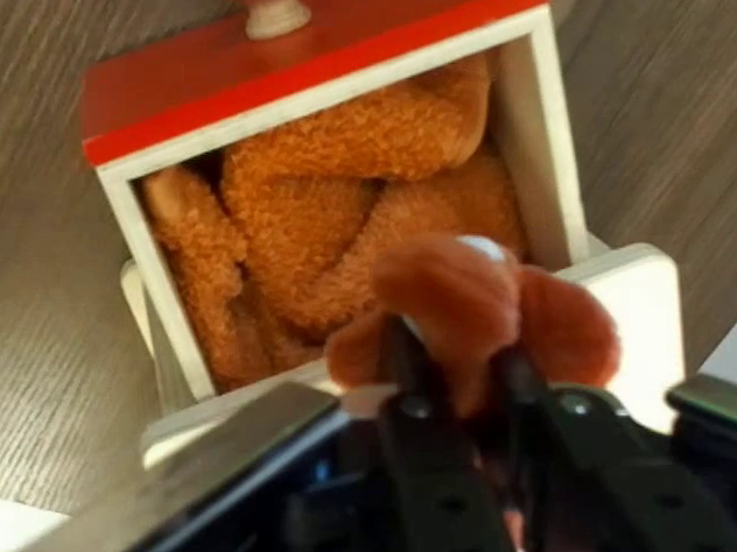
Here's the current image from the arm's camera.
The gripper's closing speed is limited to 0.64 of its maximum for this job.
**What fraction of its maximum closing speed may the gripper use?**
0.64 of its maximum

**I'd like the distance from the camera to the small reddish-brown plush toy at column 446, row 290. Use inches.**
5.8 in

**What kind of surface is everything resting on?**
It is a dark brown surface with a wood-grain pattern.

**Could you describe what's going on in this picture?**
A gripper is holding a soft, blurry reddish-orange item above an open drawer with a red front and a round knob. Fuzzy orange-brown material already fills the drawer. Everything sits on a dark, wood-grained surface.

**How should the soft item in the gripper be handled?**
Hold it gently, without pulling.

